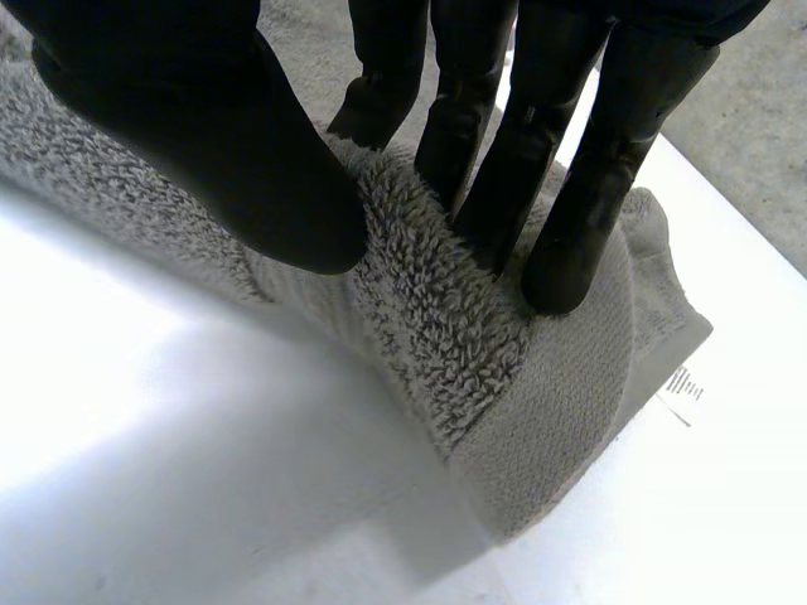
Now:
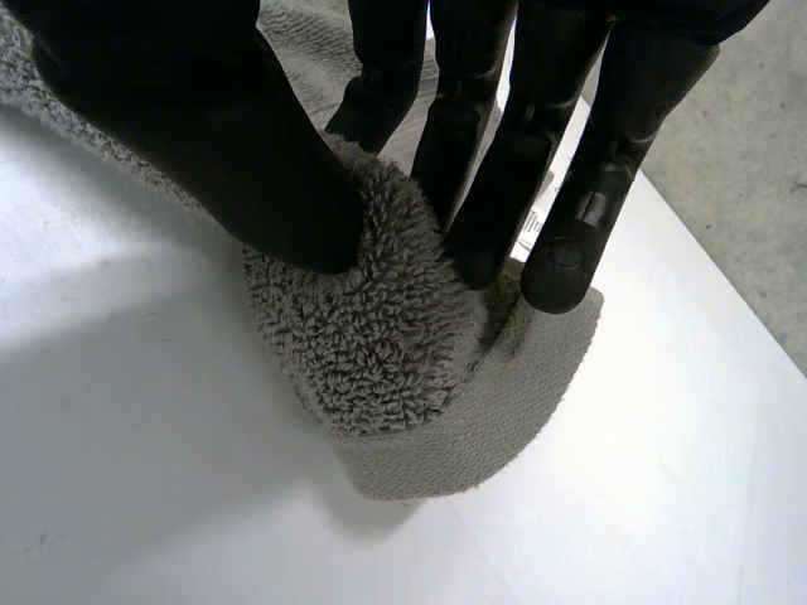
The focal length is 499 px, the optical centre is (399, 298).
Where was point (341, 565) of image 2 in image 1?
out of view
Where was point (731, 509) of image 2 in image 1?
out of view
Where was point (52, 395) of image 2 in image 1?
out of view
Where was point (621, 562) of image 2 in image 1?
out of view
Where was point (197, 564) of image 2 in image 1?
out of view
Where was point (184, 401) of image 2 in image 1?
out of view
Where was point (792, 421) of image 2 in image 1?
out of view
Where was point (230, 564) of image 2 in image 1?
out of view
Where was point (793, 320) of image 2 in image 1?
out of view
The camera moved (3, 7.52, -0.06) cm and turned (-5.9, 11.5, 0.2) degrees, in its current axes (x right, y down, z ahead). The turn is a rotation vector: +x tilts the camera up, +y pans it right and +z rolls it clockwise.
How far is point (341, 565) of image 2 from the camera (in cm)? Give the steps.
In image 1: out of view, so can't triangulate
Depth by eye ≈ 13.5 cm
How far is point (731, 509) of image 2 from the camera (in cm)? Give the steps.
In image 1: out of view, so can't triangulate
Depth by eye ≈ 28.1 cm
